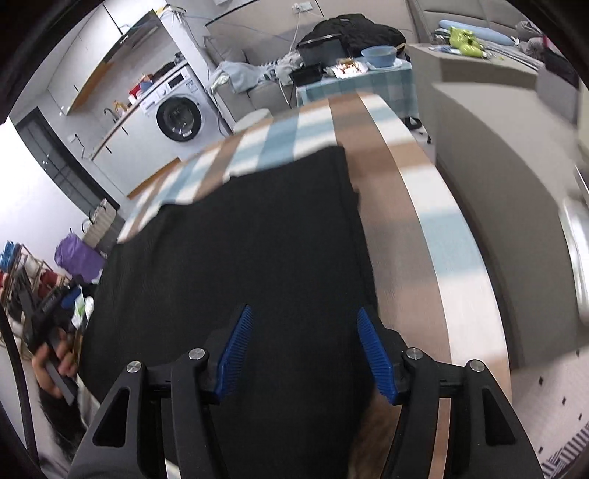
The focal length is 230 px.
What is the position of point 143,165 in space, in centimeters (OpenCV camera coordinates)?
(-208.4, -115.3, 224.9)

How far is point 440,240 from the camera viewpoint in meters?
0.162

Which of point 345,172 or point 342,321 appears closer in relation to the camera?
point 342,321

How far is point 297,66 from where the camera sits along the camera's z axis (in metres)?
1.303

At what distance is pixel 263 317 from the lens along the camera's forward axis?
0.590 ft

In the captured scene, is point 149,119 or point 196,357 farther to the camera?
point 149,119

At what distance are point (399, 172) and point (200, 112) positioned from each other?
243.8 centimetres

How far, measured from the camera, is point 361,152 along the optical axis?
0.267m

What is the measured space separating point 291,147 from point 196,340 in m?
0.313

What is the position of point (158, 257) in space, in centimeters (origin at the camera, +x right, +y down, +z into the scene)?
(-22.0, 0.6, 29.6)

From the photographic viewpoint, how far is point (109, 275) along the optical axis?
0.360 meters

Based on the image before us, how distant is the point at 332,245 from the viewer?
0.192m

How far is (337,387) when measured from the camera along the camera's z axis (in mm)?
130

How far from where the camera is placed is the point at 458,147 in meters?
0.235

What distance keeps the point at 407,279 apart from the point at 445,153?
27.2 centimetres

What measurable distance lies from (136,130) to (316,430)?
10.027 feet

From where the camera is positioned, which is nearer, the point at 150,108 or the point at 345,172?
the point at 345,172

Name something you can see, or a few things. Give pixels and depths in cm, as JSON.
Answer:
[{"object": "side table", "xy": [353, 79], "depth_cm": 84.9}]
